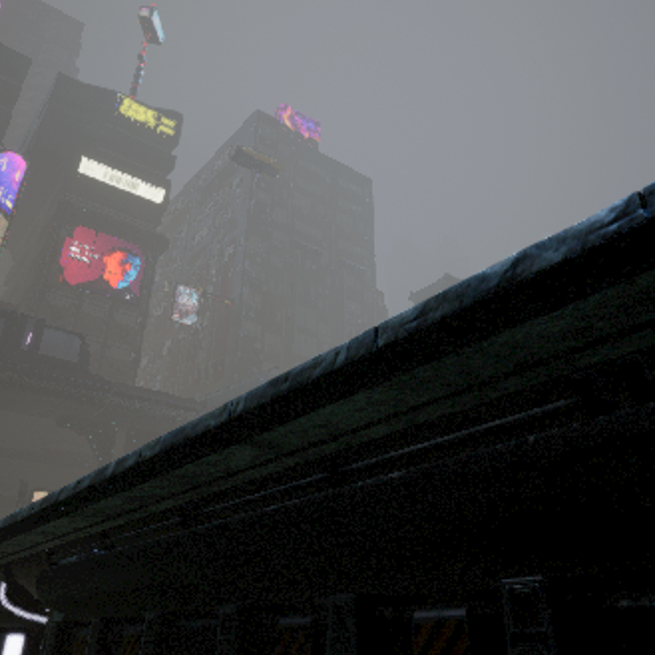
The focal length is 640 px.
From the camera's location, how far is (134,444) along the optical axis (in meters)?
41.9

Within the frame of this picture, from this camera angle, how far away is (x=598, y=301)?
8.22 ft

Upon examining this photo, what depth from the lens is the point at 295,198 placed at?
69.9 metres

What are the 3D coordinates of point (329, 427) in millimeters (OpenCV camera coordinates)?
(17, 599, 4132)

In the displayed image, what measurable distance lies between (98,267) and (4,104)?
56.1ft

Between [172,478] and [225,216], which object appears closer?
[172,478]

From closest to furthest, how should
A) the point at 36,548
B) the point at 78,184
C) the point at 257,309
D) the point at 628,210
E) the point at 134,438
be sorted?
the point at 628,210 → the point at 36,548 → the point at 134,438 → the point at 78,184 → the point at 257,309

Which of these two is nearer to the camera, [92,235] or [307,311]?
[92,235]

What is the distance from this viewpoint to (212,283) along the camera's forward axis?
64951 millimetres

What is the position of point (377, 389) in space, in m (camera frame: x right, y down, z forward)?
(0.27, 0.30, 3.42)

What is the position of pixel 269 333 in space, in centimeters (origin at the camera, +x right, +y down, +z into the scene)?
(-545, 13, 6141)

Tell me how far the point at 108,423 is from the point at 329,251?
35.2 meters

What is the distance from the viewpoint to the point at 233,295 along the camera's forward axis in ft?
196

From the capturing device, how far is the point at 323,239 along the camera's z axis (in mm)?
70277

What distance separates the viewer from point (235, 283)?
60.1 metres

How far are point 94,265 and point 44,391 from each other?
15716mm

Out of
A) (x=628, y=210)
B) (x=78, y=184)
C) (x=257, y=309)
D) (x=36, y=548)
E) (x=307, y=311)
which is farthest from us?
(x=307, y=311)

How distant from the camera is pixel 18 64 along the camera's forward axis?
175ft

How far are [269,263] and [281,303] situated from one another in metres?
4.19

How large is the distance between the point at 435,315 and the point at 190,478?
3.56 m

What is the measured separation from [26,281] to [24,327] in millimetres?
17050

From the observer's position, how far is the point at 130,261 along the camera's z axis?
52020 mm

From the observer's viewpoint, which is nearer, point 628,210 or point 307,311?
point 628,210
